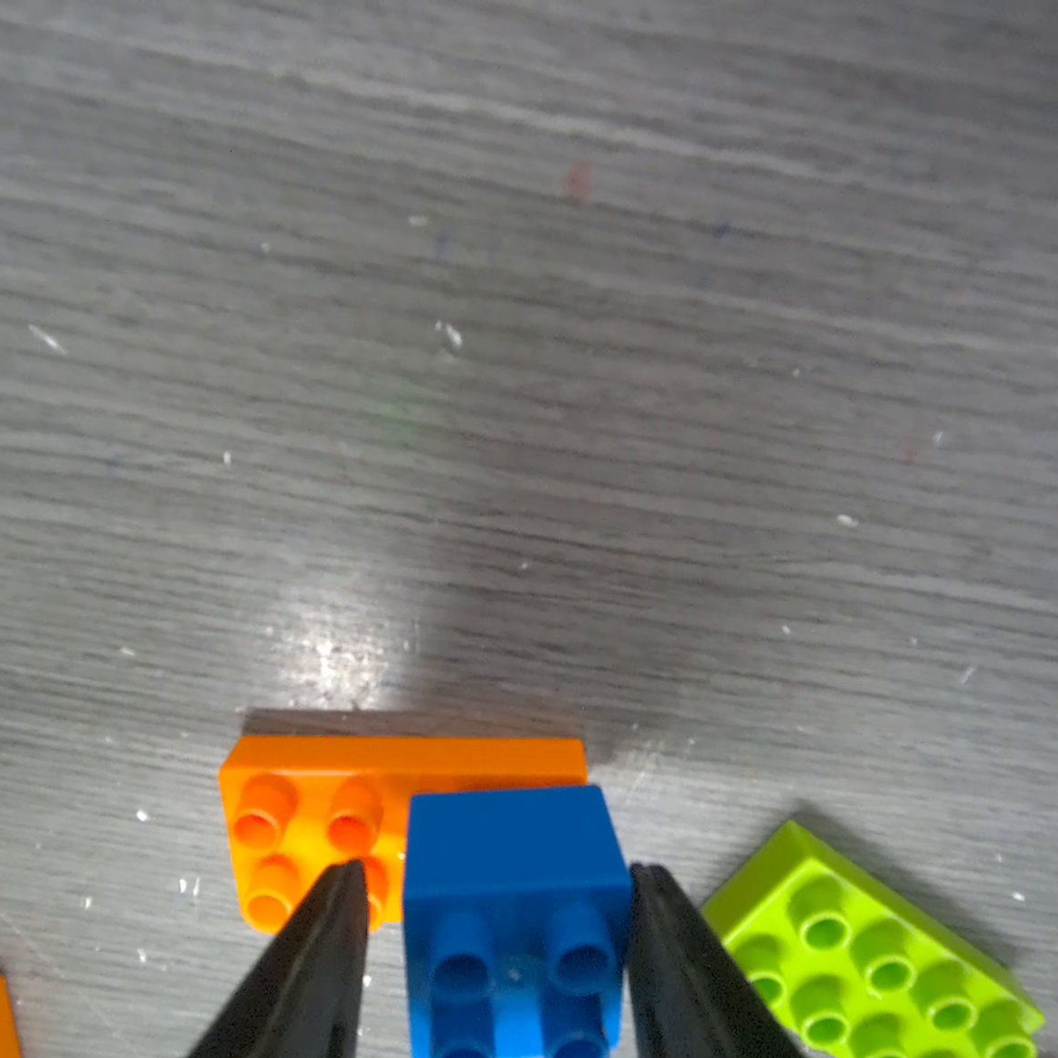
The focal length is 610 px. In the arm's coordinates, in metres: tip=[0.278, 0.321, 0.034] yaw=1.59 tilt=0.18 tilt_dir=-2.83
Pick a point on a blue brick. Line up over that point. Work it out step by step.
Blue brick: at (506, 836)
Spot straight below the gripper: (517, 892)
Error right in the image ~ -0.002 m
Error up in the image ~ 0.010 m
Image right, in the arm's axes = (cos(yaw), sin(yaw)) = (cos(1.59), sin(1.59)) = (-0.019, 1.000)
Image up, in the arm's axes = (-sin(yaw), cos(yaw)) = (-1.000, -0.019)
Move = error right * image right + error up * image up = -0.002 * (-0.019, 1.000) + 0.010 * (-1.000, -0.019) = (-0.010, -0.002) m
Goal = tip + move = (0.278, 0.321) + (-0.010, -0.002) = (0.268, 0.319) m
Distance to move = sqrt((-0.010)**2 + (-0.002)**2) = 0.010 m
Lined up already (within 0.02 m)? 0.010 < 0.02, so yes
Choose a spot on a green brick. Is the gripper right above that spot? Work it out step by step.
Green brick: at (873, 948)
Spot straight below the gripper: (517, 892)
Error right in the image ~ 0.064 m
Error up in the image ~ -0.018 m
Image right, in the arm's axes = (cos(yaw), sin(yaw)) = (cos(1.59), sin(1.59)) = (-0.019, 1.000)
Image up, in the arm's axes = (-sin(yaw), cos(yaw)) = (-1.000, -0.019)
Move = error right * image right + error up * image up = 0.064 * (-0.019, 1.000) + (-0.018) * (-1.000, -0.019) = (0.017, 0.064) m
Goal = tip + move = (0.278, 0.321) + (0.017, 0.064) = (0.295, 0.385) m
Distance to move = sqrt(0.017**2 + 0.064**2) = 0.066 m
Lined up (within 0.02 m)? 0.066 >= 0.02, so no
